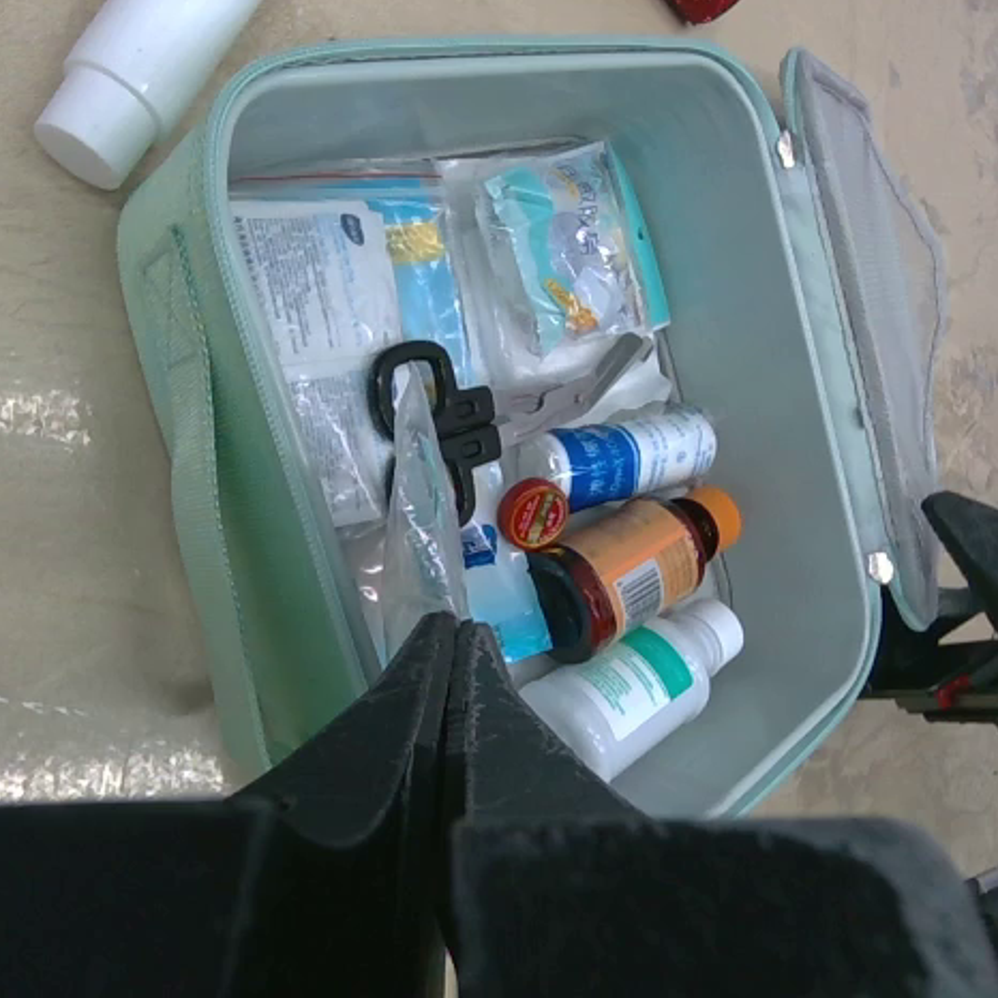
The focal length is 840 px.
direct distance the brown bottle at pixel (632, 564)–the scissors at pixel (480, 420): 3 inches.
